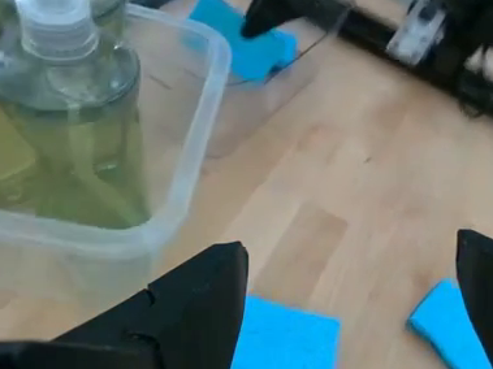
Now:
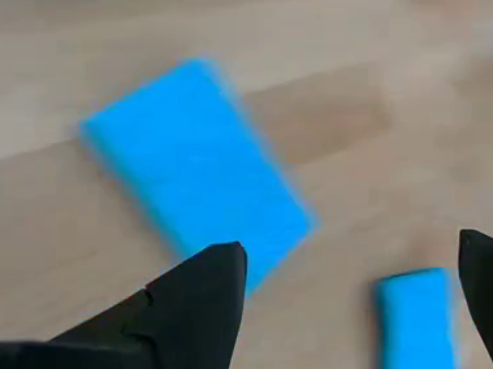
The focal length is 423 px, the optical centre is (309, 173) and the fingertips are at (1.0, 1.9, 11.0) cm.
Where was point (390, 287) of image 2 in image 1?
[418, 317]
